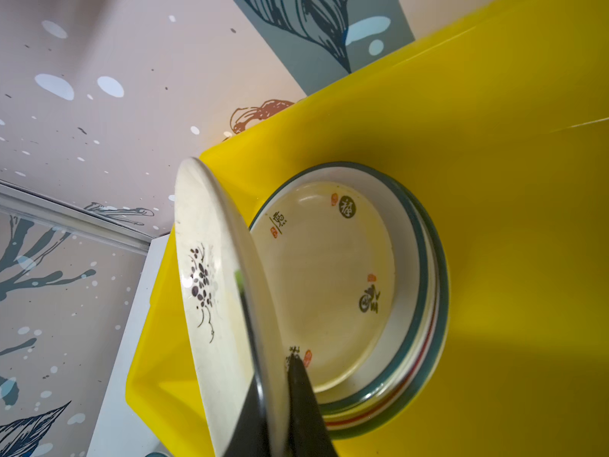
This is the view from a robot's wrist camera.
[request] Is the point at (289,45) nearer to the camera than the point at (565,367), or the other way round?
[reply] the point at (565,367)
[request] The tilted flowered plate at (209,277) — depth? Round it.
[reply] 17 cm
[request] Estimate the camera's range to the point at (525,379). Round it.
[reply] 15 cm
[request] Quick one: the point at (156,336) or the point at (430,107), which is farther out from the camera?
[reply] the point at (156,336)
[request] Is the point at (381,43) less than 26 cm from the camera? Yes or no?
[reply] yes
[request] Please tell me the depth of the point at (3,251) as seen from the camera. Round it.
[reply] 41 cm
